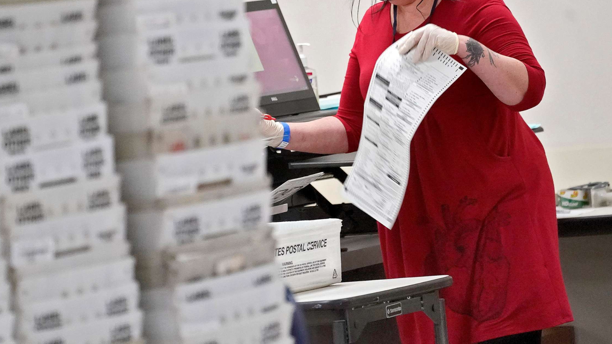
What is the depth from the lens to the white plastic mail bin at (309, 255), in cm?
687.2
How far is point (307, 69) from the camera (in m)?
7.692
